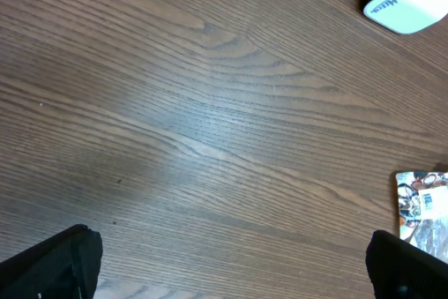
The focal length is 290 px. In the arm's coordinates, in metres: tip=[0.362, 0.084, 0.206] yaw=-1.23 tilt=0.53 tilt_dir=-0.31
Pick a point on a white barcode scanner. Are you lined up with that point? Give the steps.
White barcode scanner: at (408, 4)
Spot straight below the gripper: (160, 164)
Error right in the picture ≈ 0.275 m
Error up in the picture ≈ 0.186 m
Picture right, in the arm's axes = (cos(yaw), sin(yaw)) = (cos(-1.23), sin(-1.23)) = (0.334, -0.942)
Picture up, in the arm's axes = (-sin(yaw), cos(yaw)) = (0.942, 0.334)
Move = error right × picture right + error up × picture up = 0.275 × (0.334, -0.942) + 0.186 × (0.942, 0.334) = (0.267, -0.197) m
Target = tip + move = (0.362, 0.084) + (0.267, -0.197) = (0.629, -0.113) m
Distance to move = √(0.267² + (-0.197)²) = 0.332 m
Lined up (within 0.02 m)? 0.332 ≥ 0.02, so no
